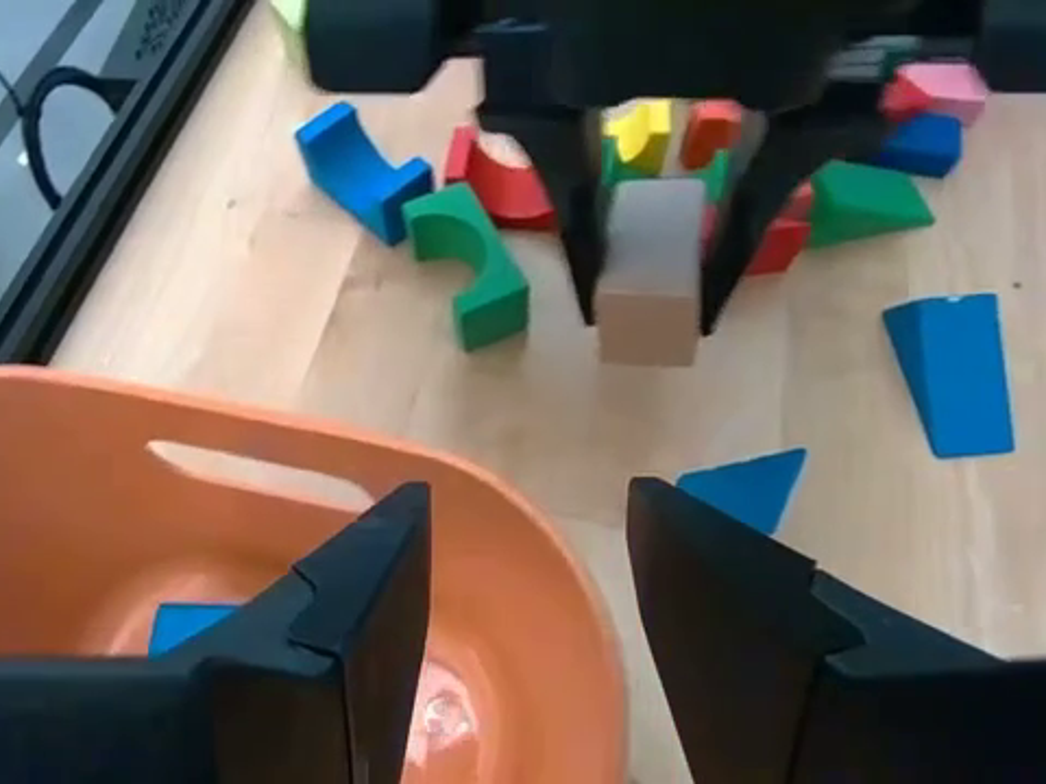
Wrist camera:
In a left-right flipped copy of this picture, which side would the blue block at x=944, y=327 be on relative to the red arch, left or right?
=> left
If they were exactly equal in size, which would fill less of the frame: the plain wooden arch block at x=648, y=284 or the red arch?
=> the red arch
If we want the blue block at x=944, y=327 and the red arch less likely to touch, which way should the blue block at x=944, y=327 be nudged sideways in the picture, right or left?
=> right
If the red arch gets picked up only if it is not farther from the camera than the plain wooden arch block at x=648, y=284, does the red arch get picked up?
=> no
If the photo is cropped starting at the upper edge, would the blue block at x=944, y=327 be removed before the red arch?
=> no
